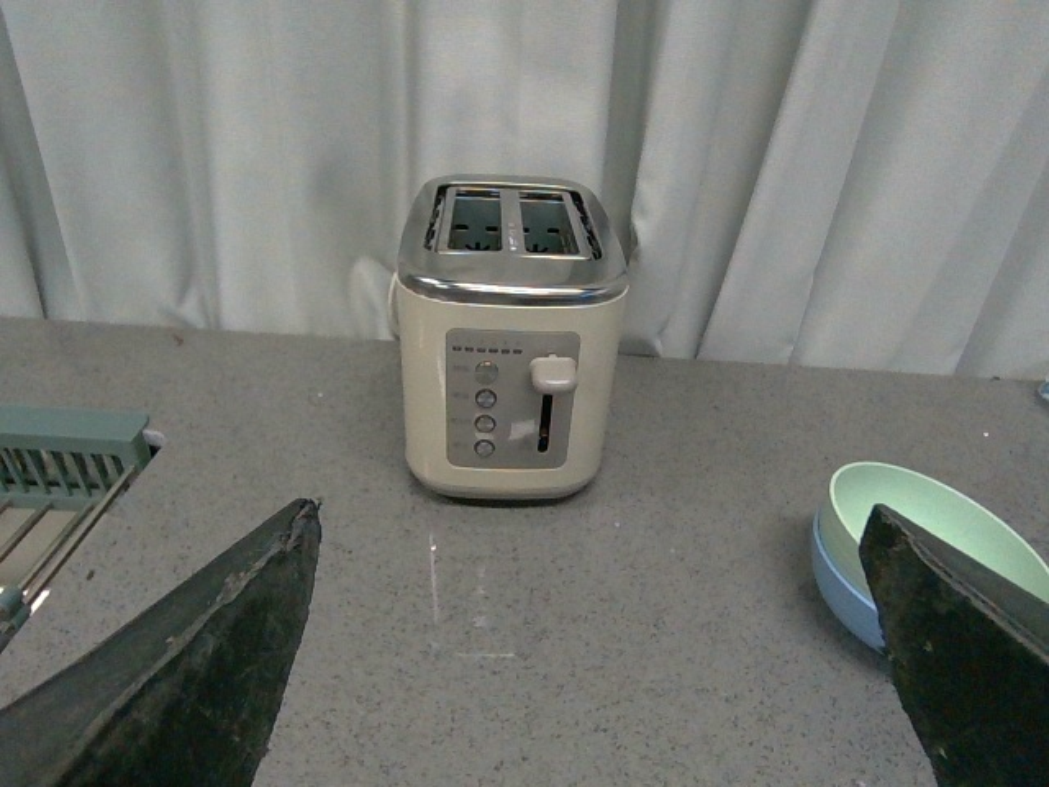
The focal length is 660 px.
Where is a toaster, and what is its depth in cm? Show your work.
Pixel: (508, 286)
Opposite edges: (400, 336), (618, 336)
Size in the image = 618 − 400 = 218 px
True size ≈ 14.2 cm
Depth = focal length × true size / size in the image = 660 × 14.2 / 218 = 43.0 cm
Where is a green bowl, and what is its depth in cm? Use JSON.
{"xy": [861, 484], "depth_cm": 43.5}
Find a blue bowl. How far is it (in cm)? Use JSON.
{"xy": [846, 602], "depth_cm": 38.5}
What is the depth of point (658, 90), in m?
0.55
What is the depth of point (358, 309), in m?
0.70
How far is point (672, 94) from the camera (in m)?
0.55
